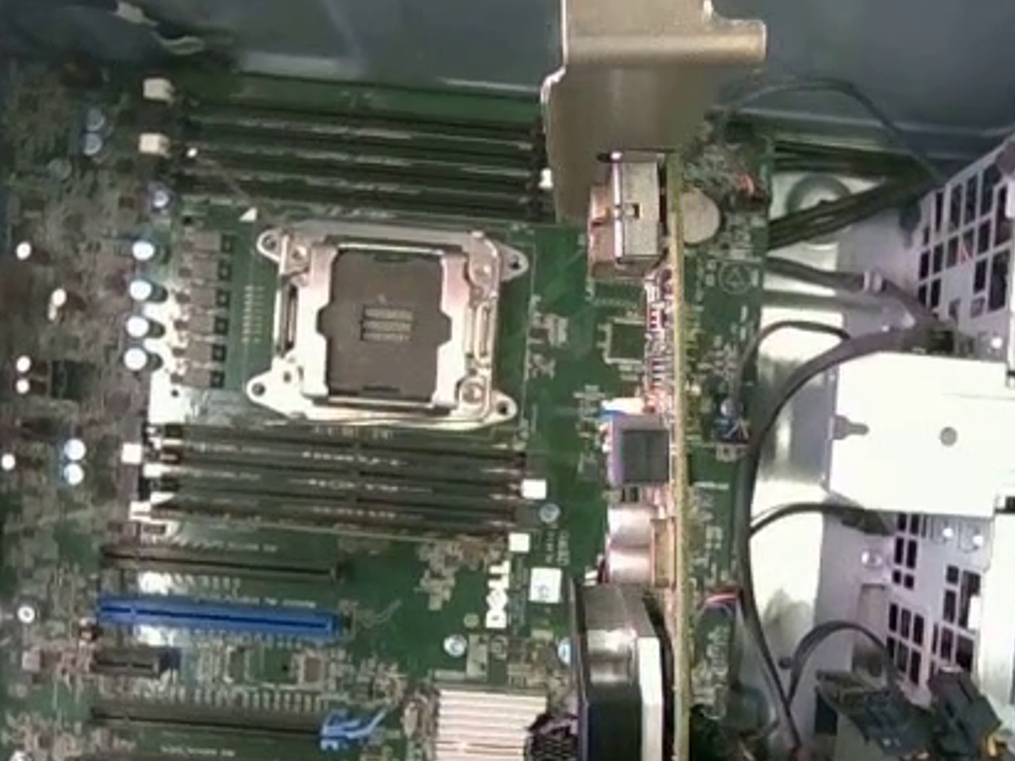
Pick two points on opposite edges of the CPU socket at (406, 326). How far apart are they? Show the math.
Physical size ≈ 8.3 cm
Edge pixels: (275, 318), (494, 333)
Apparent size = √((494 - 275)² + (333 - 318)²) = 220 px
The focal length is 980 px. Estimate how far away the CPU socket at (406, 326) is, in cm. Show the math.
Depth = focal length × physical size / apparent size = 980 × 8.3 / 220 = 37.0 cm
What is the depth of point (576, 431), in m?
0.38
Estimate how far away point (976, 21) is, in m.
0.27
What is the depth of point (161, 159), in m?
0.36
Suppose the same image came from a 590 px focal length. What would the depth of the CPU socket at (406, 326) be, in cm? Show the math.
Depth = focal length × physical size / apparent size = 590 × 8.3 / 220 = 22.3 cm
